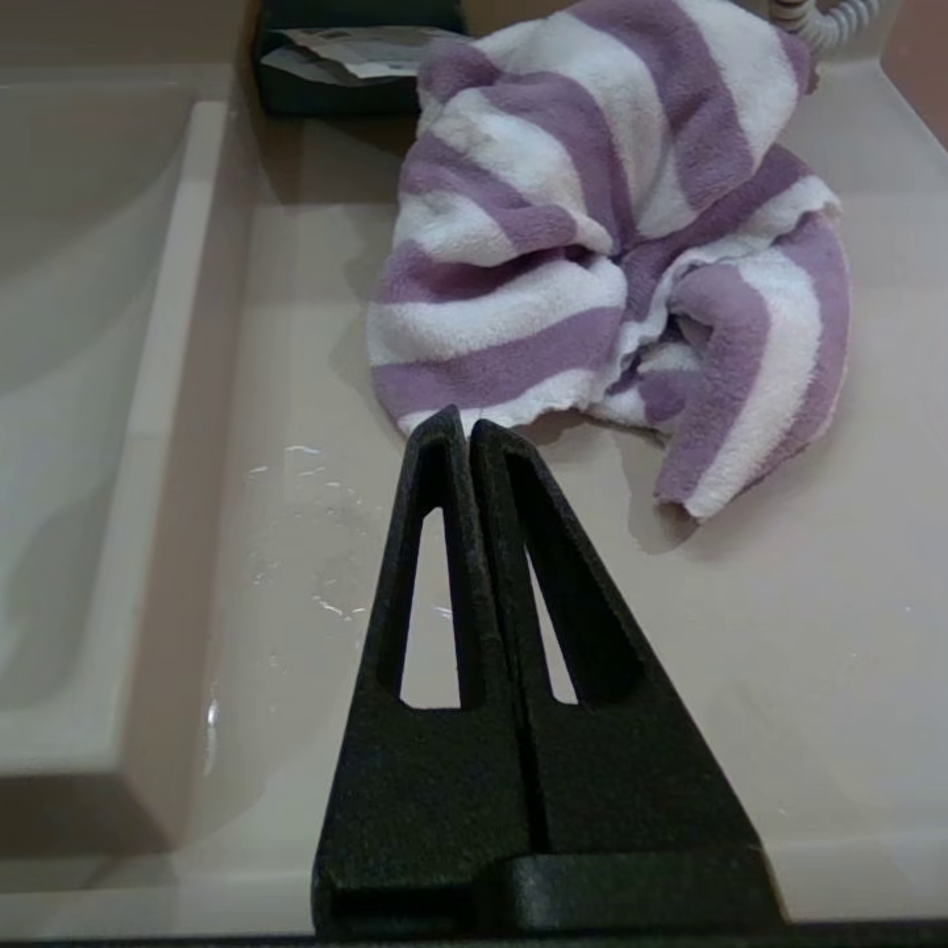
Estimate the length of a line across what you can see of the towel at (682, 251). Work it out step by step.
True size: about 16.5 cm
Edges: (400, 190), (848, 288)
Size in the image = sqrt((848 - 400)^2 + (288 - 190)^2) = 459 px
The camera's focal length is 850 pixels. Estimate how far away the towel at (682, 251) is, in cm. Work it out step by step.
Distance = focal length * true size / size in the image = 850 * 16.5 / 459 = 30.6 cm
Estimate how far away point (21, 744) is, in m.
0.194
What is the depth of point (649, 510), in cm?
29.7
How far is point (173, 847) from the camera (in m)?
0.230
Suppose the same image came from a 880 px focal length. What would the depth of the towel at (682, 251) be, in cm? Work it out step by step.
Distance = focal length * true size / size in the image = 880 * 16.5 / 459 = 31.6 cm
